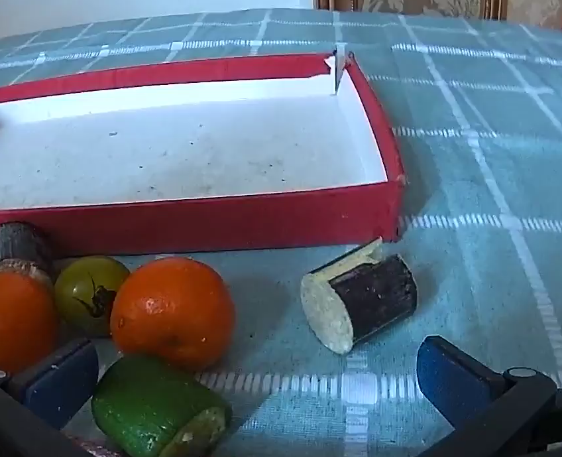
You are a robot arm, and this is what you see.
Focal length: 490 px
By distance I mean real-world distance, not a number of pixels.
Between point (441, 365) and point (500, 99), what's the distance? Approximately 33.6 cm
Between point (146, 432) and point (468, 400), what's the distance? Approximately 8.6 cm
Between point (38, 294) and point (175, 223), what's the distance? Approximately 7.0 cm
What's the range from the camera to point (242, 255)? Approximately 23.1 cm
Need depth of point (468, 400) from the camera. Approximately 10.0 cm
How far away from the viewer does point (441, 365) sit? Approximately 11.5 cm
